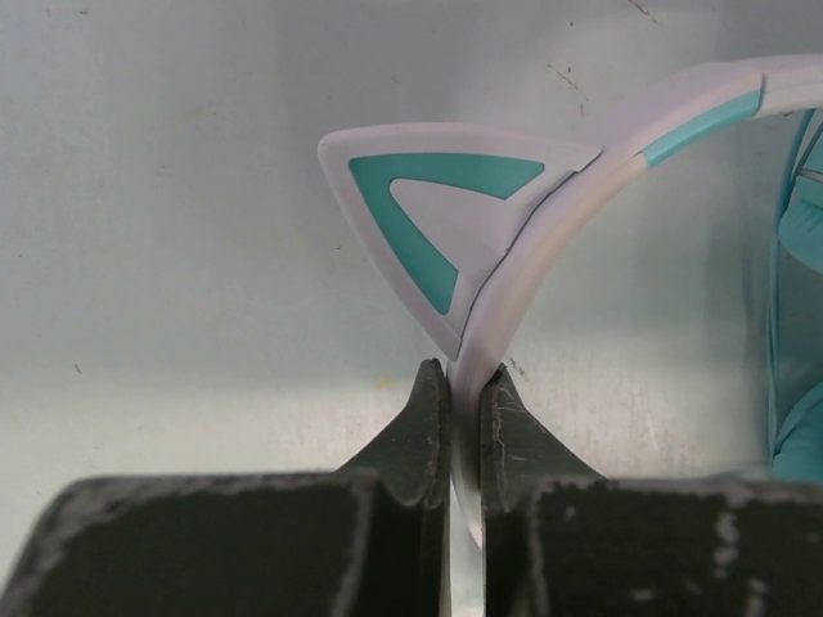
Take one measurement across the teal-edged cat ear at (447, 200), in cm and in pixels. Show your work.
Actual size ≈ 3.9 cm
Opposite edges: (345, 129), (511, 245)
Size in the image = √((511 - 345)² + (245 - 129)²) = 203 px
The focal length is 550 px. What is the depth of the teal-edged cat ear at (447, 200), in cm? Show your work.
Depth = focal length × actual size / size in the image = 550 × 3.9 / 203 = 10.6 cm
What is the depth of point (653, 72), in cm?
16.4
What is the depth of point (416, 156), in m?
0.106
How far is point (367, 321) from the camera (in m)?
0.170
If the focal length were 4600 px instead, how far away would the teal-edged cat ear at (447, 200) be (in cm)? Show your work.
Depth = focal length × actual size / size in the image = 4600 × 3.9 / 203 = 88.4 cm
